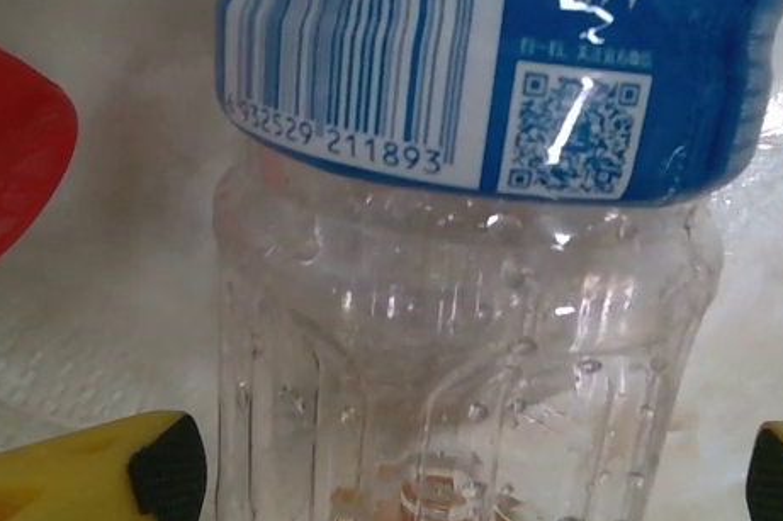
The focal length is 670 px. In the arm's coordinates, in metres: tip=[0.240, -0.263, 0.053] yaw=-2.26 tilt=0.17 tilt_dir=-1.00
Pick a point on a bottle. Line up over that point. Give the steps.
Bottle: pixel (503, 5)
Where the gripper would land: (465, 321)
Error right in the picture ≈ 0.000 m
Error up in the picture ≈ 0.060 m
Picture right, in the arm's axes = (cos(yaw), sin(yaw)) = (cos(-2.26), sin(-2.26)) = (-0.636, -0.772)
Picture up, in the arm's axes = (-sin(yaw), cos(yaw)) = (0.772, -0.636)
Move = error right · picture right + error up · picture up = 0.000 · (-0.636, -0.772) + 0.060 · (0.772, -0.636) = (0.046, -0.038) m
Goal = tip + move = (0.240, -0.263) + (0.046, -0.038) = (0.286, -0.301) m
Length of the move = √(0.046² + (-0.038)²) = 0.060 m
Lined up before moving (within 0.02 m)? 0.060 ≥ 0.02, so no
